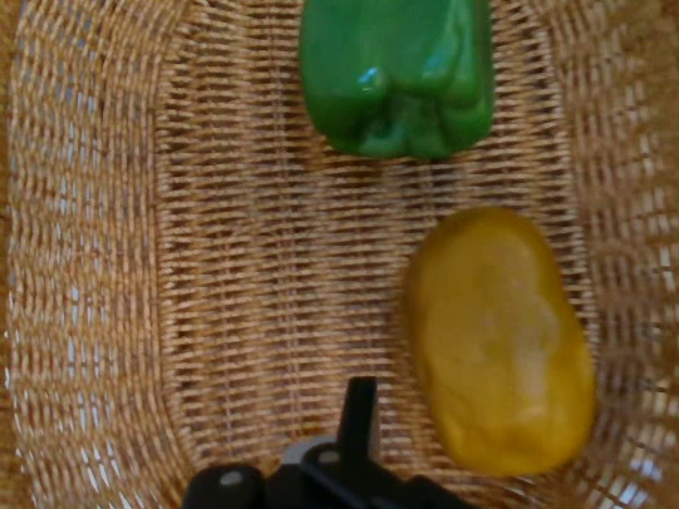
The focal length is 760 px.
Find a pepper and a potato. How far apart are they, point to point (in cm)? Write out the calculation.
Pepper: pixel (395, 59), depth ≈ 25.6 cm
Potato: pixel (502, 341), depth ≈ 24.2 cm
Difference across the image ≈ 10.0 cm
Depth difference = 25.6 - 24.2 = 1.4 cm
Total distance = √(difference across the image² + depth difference²) = √(10.0² + 1.4²) = 10.1 cm
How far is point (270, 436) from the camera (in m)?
0.296
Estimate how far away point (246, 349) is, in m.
0.304
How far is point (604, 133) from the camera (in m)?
0.306
